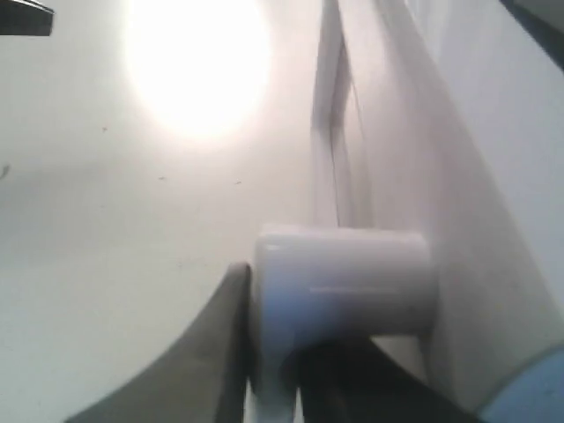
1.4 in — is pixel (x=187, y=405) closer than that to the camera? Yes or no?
No

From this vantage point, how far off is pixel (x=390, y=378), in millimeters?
Pixel (x=390, y=378) sits about 72 mm away.

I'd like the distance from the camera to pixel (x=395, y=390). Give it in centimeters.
Pixel (x=395, y=390) sits about 6.7 cm away.

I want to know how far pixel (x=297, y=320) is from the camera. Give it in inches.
Maybe 3.1 in.

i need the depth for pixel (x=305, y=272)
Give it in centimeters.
8.1 cm.

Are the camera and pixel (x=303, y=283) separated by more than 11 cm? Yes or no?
No

